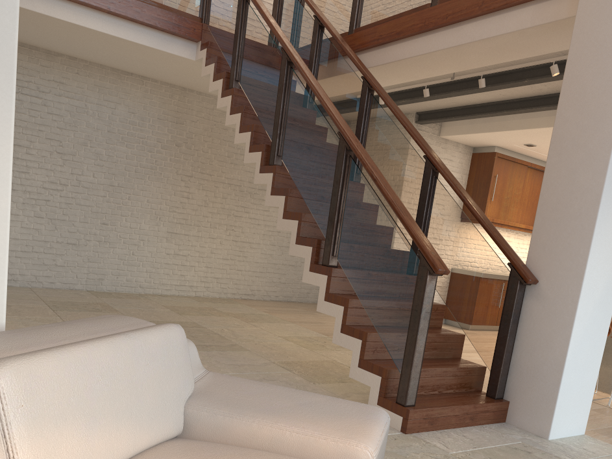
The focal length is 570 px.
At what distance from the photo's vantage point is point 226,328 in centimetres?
618

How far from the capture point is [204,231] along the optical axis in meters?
8.46

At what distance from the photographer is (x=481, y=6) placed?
16.1 feet

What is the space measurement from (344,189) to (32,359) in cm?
312

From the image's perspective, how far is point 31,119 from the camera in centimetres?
717

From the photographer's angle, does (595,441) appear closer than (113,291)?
Yes

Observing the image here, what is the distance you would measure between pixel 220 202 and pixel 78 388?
7.20 meters

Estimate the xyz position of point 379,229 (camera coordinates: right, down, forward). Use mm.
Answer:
(501, 4, 3890)

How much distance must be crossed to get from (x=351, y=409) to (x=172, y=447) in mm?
674

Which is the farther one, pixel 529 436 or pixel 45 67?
pixel 45 67

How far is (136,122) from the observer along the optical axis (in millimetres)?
7862

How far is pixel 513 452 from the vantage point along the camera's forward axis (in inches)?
129

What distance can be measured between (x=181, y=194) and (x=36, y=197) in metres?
1.88

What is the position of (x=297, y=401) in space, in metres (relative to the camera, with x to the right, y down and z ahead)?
(-0.03, 0.64, 2.07)

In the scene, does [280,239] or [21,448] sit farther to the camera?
[280,239]

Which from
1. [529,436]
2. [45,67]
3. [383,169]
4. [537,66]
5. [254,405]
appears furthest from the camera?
[45,67]

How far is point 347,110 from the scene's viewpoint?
5.89m

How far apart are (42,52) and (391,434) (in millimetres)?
6281

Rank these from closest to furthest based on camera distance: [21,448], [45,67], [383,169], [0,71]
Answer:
1. [21,448]
2. [0,71]
3. [383,169]
4. [45,67]

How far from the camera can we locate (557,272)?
3.78 m

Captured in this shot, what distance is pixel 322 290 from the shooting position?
4263 mm

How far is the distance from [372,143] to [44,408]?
452cm

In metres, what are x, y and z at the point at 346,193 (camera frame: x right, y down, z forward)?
(0.29, -0.25, 4.25)
